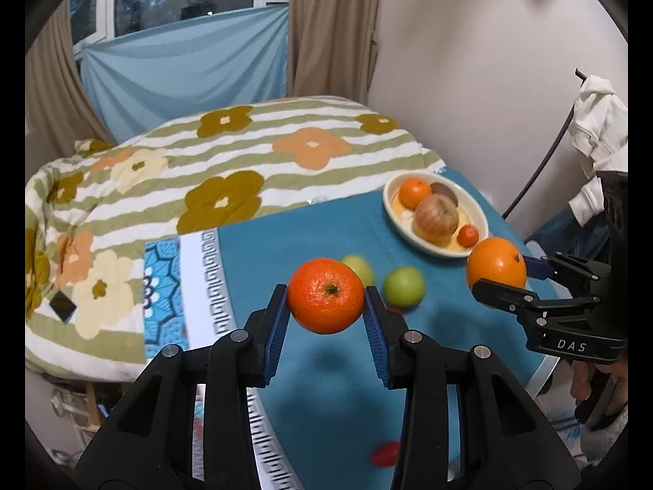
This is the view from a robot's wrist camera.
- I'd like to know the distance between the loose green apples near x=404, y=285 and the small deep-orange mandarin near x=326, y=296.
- 18.1 cm
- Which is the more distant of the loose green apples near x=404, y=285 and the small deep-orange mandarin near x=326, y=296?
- the loose green apples
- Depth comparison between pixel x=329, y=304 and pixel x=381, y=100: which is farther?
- pixel x=381, y=100
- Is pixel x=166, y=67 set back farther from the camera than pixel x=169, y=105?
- nope
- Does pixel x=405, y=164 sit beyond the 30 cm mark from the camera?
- yep
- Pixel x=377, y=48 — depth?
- 104.0 cm
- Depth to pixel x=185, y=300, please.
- 26.2 cm
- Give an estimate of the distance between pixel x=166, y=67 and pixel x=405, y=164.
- 139.4 cm
